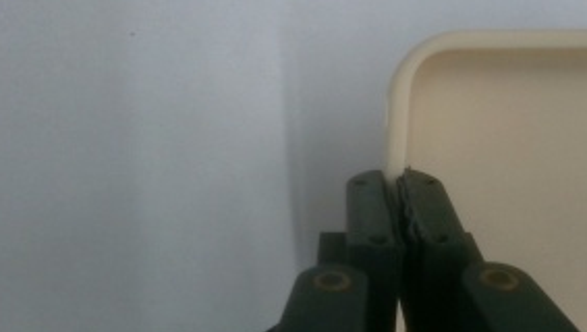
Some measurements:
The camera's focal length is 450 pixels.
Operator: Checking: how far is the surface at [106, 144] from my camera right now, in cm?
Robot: Looks like 13.3 centimeters.
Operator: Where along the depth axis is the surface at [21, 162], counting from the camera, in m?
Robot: The camera is 0.129 meters from the surface at [21, 162].
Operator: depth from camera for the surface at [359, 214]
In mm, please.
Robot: I'd estimate 81 millimeters.
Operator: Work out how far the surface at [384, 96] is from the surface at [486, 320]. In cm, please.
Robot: My estimate is 10.1 centimeters.
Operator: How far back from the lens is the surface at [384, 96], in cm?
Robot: The camera is 14.7 centimeters from the surface at [384, 96].
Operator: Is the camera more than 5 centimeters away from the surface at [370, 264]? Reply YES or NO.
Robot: YES.
